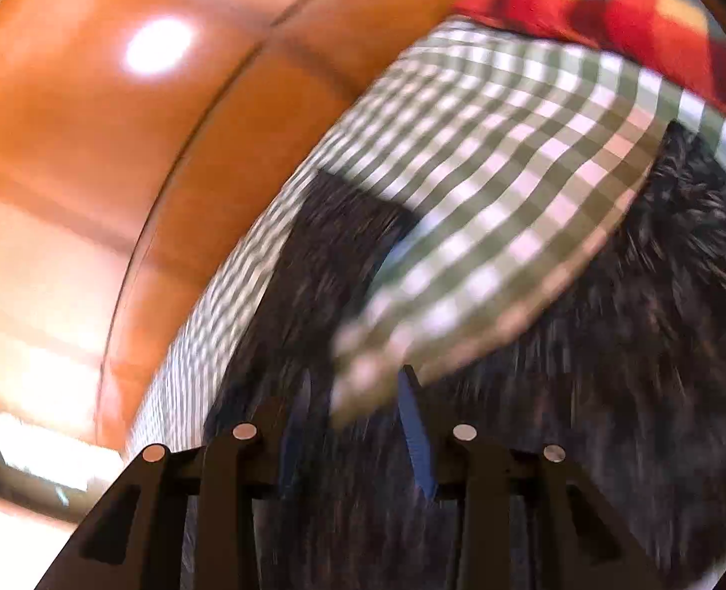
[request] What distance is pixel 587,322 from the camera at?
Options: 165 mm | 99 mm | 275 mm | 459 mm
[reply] 99 mm
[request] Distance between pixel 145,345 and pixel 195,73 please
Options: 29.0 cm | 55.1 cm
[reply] 55.1 cm
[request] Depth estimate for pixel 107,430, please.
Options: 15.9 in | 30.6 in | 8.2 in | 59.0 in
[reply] 30.6 in
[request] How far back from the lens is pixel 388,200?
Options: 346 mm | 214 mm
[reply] 214 mm
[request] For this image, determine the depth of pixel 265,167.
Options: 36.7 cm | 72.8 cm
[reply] 36.7 cm
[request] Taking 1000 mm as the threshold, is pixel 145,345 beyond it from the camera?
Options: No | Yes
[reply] No
